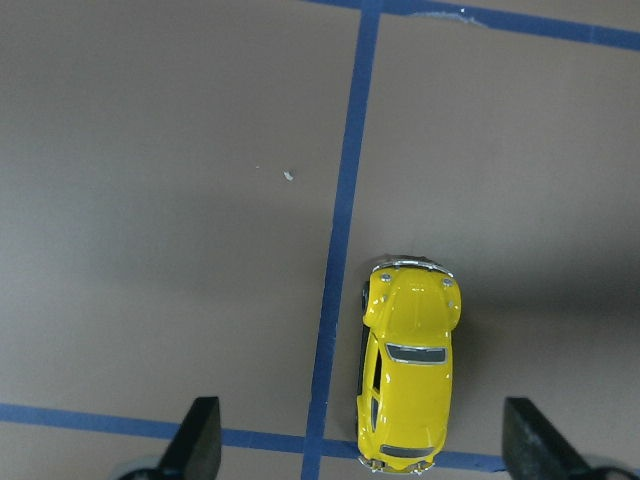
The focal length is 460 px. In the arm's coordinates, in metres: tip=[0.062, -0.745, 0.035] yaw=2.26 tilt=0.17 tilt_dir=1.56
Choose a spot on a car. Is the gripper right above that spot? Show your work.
Car: at (412, 304)
Where the gripper would land: (329, 327)
Gap right in the image ≈ 0.035 m
Gap up in the image ≈ 0.018 m
Image right, in the arm's axes = (cos(yaw), sin(yaw)) = (cos(2.26), sin(2.26)) = (-0.636, 0.772)
Image up, in the arm's axes = (-sin(yaw), cos(yaw)) = (-0.772, -0.636)
Move = gap right * image right + gap up * image up = 0.035 * (-0.636, 0.772) + 0.018 * (-0.772, -0.636) = (-0.036, 0.016) m
New position = tip + move = (0.062, -0.745) + (-0.036, 0.016) = (0.026, -0.729) m
Distance to move = sqrt((-0.036)^2 + 0.016^2) = 0.039 m
Lined up (within 0.02 m)? 0.039 >= 0.02, so no
